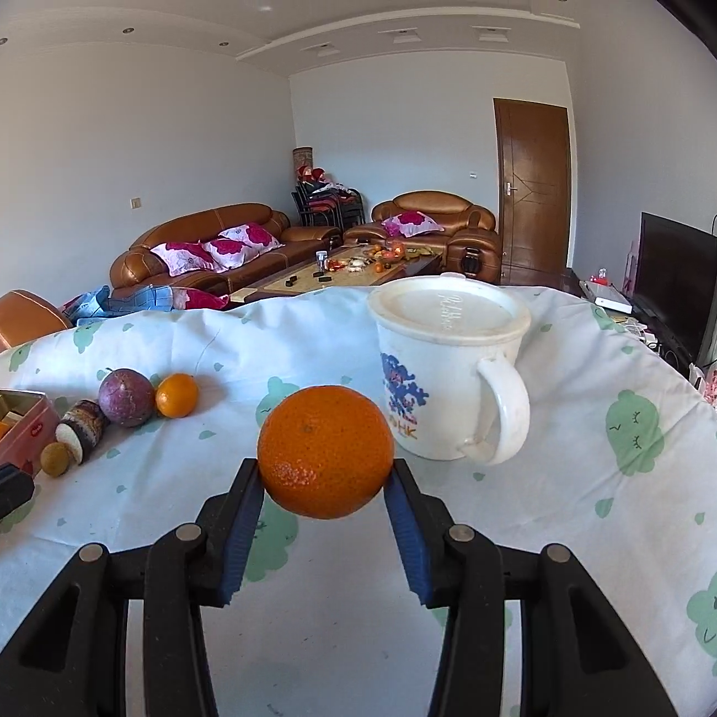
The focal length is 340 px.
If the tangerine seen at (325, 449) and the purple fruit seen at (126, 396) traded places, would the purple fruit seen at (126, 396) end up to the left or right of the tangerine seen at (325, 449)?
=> Right
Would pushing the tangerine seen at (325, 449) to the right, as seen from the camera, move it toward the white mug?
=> Yes
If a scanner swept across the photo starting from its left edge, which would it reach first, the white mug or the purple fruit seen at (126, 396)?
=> The purple fruit
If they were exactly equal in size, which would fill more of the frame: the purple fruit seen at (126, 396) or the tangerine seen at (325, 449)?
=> The tangerine
